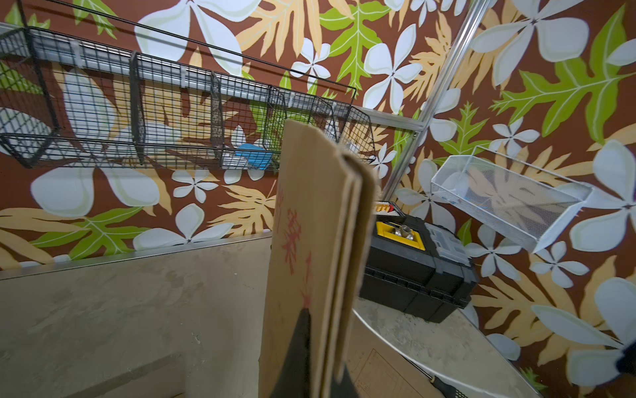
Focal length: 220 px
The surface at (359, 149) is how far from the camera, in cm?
73.6 cm
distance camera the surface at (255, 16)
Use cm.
40.9 cm
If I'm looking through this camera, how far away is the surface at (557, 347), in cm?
54.5 cm
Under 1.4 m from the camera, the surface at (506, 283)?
yes
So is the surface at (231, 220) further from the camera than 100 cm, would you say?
no
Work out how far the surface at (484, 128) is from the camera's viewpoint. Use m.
0.651 m
